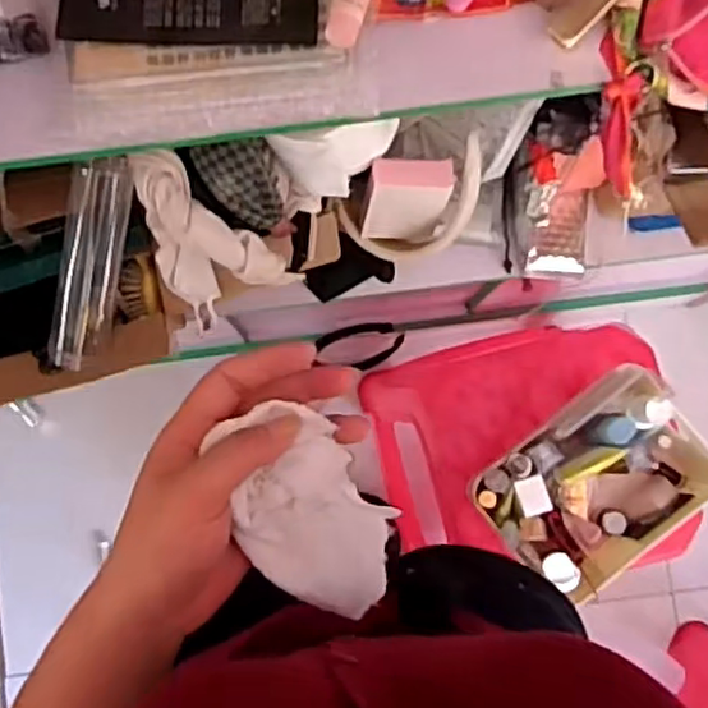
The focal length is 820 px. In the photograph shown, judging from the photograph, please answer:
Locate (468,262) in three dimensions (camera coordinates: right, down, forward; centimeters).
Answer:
(11.9, -9.5, 87.0)

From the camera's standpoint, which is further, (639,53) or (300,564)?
(639,53)

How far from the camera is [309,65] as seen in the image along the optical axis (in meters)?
0.546

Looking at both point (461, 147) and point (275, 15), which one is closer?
point (275, 15)

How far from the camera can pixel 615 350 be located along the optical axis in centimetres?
102.5

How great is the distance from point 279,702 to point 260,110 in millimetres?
402

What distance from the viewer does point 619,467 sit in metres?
0.895

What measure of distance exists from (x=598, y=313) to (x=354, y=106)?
100.3cm

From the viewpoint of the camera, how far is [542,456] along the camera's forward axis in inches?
35.27

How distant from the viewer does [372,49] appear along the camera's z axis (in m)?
0.566

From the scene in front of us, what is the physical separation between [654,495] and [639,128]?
0.446 m

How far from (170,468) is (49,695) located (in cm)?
11.1

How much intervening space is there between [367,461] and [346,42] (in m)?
0.924

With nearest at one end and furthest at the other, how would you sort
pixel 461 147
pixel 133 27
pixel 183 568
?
pixel 183 568
pixel 133 27
pixel 461 147

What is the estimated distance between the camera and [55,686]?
1.144 ft

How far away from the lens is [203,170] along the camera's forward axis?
27.21 inches

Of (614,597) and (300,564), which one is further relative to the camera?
(614,597)

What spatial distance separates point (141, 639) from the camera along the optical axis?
0.349 meters

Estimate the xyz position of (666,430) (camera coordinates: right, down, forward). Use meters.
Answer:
(0.351, 0.086, 0.952)

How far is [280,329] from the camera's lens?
1356mm

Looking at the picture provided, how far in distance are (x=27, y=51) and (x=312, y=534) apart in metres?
0.384

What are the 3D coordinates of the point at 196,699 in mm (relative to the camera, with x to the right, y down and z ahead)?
(-54, 119, 279)

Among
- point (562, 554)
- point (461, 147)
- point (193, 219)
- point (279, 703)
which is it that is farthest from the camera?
point (562, 554)
